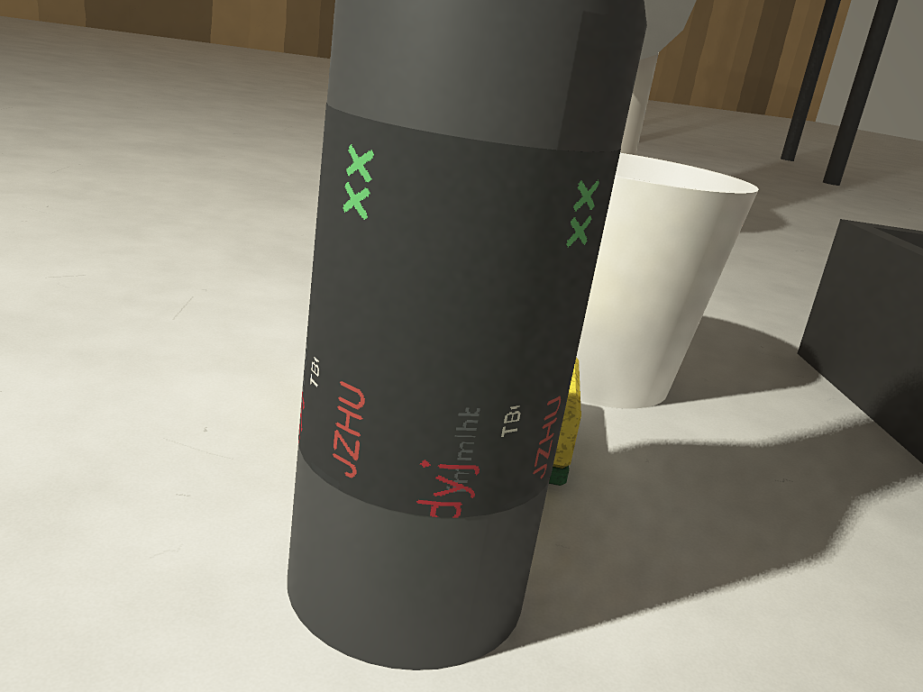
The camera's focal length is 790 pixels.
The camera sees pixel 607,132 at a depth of 6 inches.
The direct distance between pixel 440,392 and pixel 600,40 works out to 3 inches.
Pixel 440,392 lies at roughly 6 inches from the camera.
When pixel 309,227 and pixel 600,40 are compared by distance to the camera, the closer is pixel 600,40.
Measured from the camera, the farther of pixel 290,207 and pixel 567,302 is pixel 290,207.
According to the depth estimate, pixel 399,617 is 7 inches from the camera.
